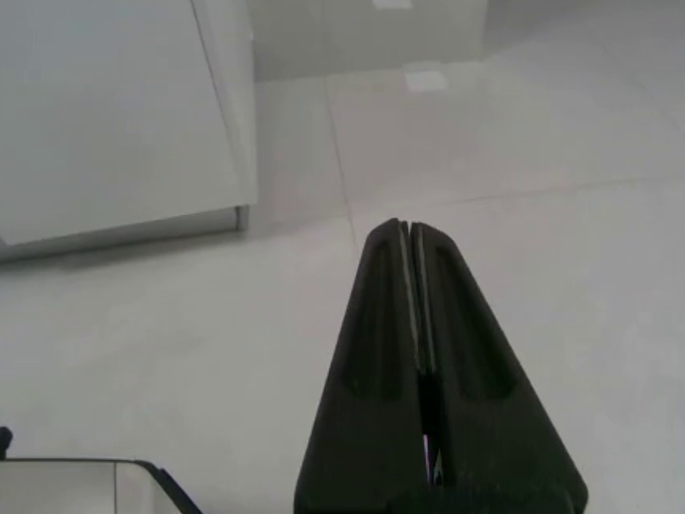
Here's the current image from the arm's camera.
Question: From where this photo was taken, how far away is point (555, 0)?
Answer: approximately 1557 mm

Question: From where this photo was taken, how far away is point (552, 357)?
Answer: approximately 824 mm

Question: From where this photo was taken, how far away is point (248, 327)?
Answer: approximately 872 mm

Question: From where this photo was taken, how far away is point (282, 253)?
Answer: approximately 971 mm

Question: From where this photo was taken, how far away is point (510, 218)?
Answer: approximately 1017 mm

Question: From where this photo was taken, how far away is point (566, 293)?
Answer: approximately 899 mm

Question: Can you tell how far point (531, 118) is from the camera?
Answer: approximately 1208 mm

